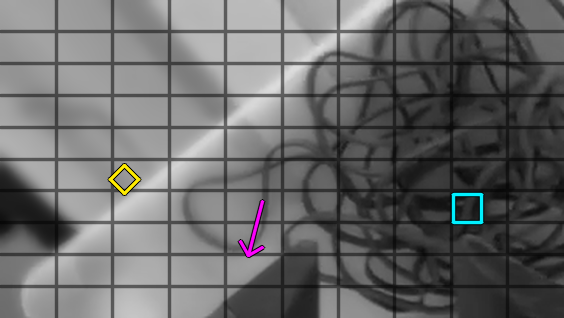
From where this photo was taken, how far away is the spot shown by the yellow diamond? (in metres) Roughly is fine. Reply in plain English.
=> Judging by eye, the spot shown by the yellow diamond is 0.21 metres from the camera.
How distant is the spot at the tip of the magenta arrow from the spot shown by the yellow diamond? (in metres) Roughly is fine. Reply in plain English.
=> The spot shown by the yellow diamond and the spot at the tip of the magenta arrow are 0.06 metres apart.
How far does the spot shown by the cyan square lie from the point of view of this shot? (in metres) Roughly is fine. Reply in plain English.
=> The range from the camera to the spot shown by the cyan square is 0.17 metres.
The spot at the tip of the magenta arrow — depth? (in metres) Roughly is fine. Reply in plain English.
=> From where the picture was taken, the spot at the tip of the magenta arrow is about 0.21 metres away.
